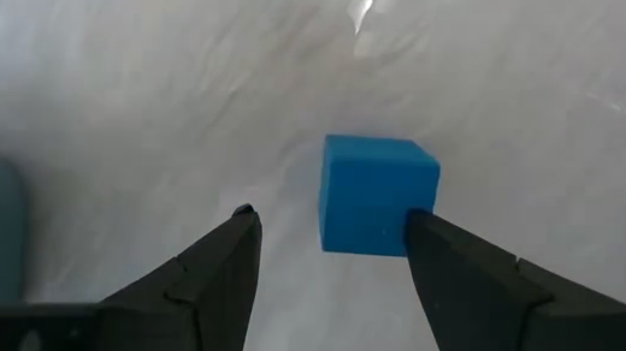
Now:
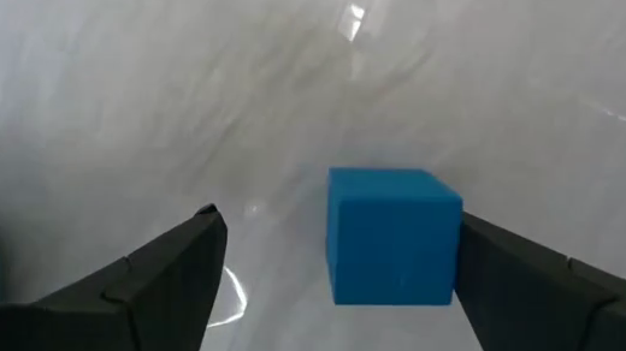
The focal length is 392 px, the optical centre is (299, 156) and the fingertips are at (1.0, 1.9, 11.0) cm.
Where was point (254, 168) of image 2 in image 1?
[256, 134]
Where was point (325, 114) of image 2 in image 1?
[324, 86]
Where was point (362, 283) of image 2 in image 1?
[349, 234]
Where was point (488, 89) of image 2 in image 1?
[476, 69]
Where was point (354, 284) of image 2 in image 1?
[341, 235]
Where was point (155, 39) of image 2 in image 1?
[171, 10]
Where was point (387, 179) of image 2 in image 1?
[375, 145]
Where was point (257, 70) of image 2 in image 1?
[262, 43]
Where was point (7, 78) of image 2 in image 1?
[35, 39]
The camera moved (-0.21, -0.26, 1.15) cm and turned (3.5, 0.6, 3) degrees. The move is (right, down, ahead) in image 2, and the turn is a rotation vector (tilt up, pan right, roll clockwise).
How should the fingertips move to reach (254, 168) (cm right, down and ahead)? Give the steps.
Same point in image 1: (256, 134)
Lens distortion: small
Corrected for the turn = (256, 134) rotated by (-3.5, -0.6, -3) degrees = (251, 160)
Disparity in y = 160 - 168 = -8 px, too small to triangulate
Estimated depth ~ 11.7 cm
Right of the camera = (x - centre x) * depth / focal length = (254 - 299) * 11.7 / 392 = -1.3 cm
Down from the camera = (y - centre y) * depth / focal length = (168 - 156) * 11.7 / 392 = 0.4 cm
Offset = (right, down, depth) - fingertips = (-1.3, 0.4, 11.7) - (1.0, 1.9, 11.0) = (-2.3, -1.5, 0.7) cm
If I closed now, would that point be between the fingertips? maybe
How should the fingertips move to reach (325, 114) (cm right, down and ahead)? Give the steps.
Same point in image 1: (324, 86)
Lens distortion: small
Corrected for the turn = (324, 86) rotated by (-3.5, -0.6, -3) degrees = (317, 109)
Disparity in x = 317 - 325 = -8 px, too small to triangulate
Estimated depth ~ 11.4 cm
Right of the camera = (x - centre x) * depth / focal length = (325 - 299) * 11.4 / 392 = 0.8 cm
Down from the camera = (y - centre y) * depth / focal length = (114 - 156) * 11.4 / 392 = -1.2 cm
Offset = (right, down, depth) - fingertips = (0.8, -1.2, 11.4) - (1.0, 1.9, 11.0) = (-0.2, -3.1, 0.4) cm
If I closed now, would that point be between the fingertips? no
